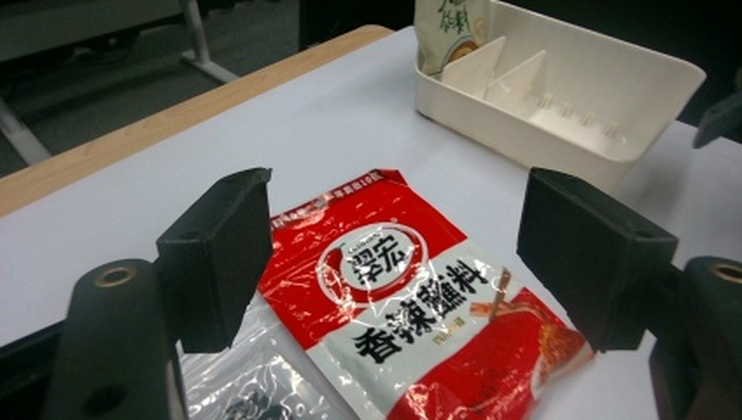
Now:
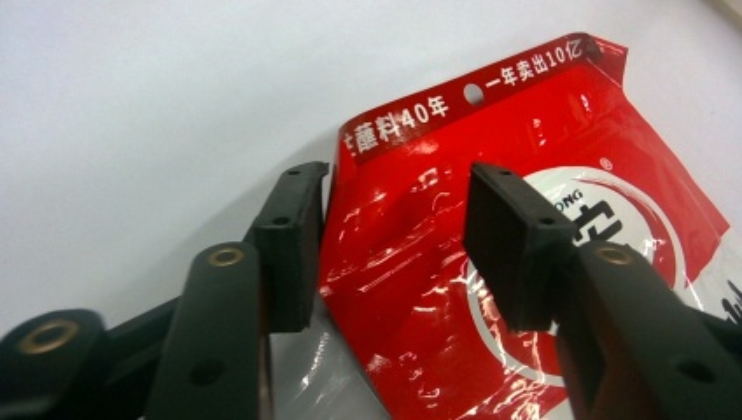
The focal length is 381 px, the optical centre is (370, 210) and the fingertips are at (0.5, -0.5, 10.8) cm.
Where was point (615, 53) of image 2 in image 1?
[393, 173]
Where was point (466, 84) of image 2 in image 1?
[317, 201]
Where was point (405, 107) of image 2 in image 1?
[286, 214]
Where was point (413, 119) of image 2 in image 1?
[289, 218]
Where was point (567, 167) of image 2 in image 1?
[373, 223]
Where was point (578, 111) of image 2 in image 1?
[379, 199]
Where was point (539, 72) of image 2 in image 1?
[357, 189]
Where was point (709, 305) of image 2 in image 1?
[438, 269]
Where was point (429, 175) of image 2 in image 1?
[299, 236]
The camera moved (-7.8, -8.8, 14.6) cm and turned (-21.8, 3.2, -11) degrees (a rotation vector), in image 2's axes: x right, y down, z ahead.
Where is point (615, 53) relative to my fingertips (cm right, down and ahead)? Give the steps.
Match in image 1: (393, 173)
Lens distortion: small
Corrected for the turn = (393, 173) rotated by (21.8, -3.2, 11) degrees = (396, 18)
Shift in x = 396 - 615 = -219 px
Pixels from centre = 396 - 370 = 26 px
Depth = (focal length × move right - pixels from centre × move ahead) / shift = (381 × (-7.8) - 26 × 14.6) / (-219) = (-2971.8 - 379.6) / (-219) = -3351.4 / (-219) = 15.3 cm
Right of the camera = (x - centre x) × depth / focal length = (615 - 370) × 15.3 / 381 = 9.8 cm
Down from the camera = (y - centre y) × depth / focal length = (53 - 210) × 15.3 / 381 = -6.3 cm
From the fingertips = (right, down, depth) - fingertips = (9.8, -6.3, 15.3) - (0.5, -0.5, 10.8) = (9.3, -5.8, 4.5) cm
Between the fingers? no
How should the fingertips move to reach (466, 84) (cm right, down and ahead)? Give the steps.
Match in image 1: (317, 201)
Lens distortion: small
Corrected for the turn = (317, 201) rotated by (21.8, -3.2, 11) degrees = (307, 33)
Shift in x = 307 - 466 = -159 px
Pixels from centre = 307 - 370 = -63 px
Depth = (focal length × move right - pixels from centre × move ahead) / shift = (381 × (-7.8) - (-63) × 14.6) / (-159) = (-2971.8 - (-919.8)) / (-159) = -2052 / (-159) = 12.9 cm
Right of the camera = (x - centre x) × depth / focal length = (466 - 370) × 12.9 / 381 = 3.3 cm
Down from the camera = (y - centre y) × depth / focal length = (84 - 210) × 12.9 / 381 = -4.3 cm
From the fingertips = (right, down, depth) - fingertips = (3.3, -4.3, 12.9) - (0.5, -0.5, 10.8) = (2.8, -3.8, 2.1) cm
Between the fingers? no
